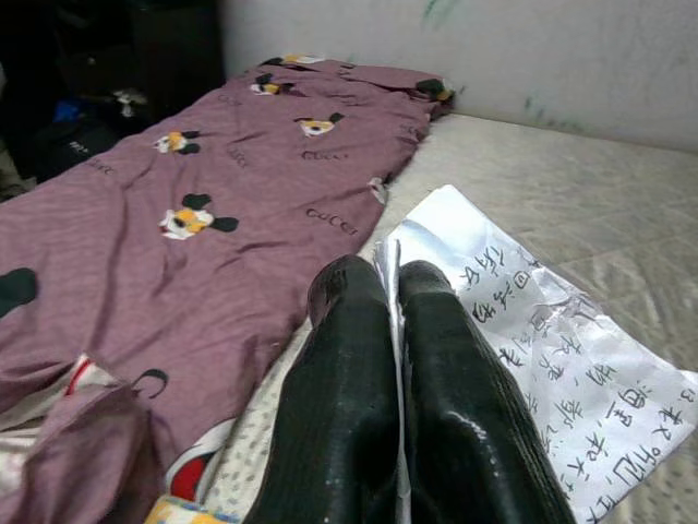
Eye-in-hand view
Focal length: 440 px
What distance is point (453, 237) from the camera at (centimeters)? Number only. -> 11.1
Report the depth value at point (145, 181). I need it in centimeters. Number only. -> 85.5
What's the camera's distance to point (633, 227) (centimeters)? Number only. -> 83.0
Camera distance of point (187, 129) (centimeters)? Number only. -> 104.2
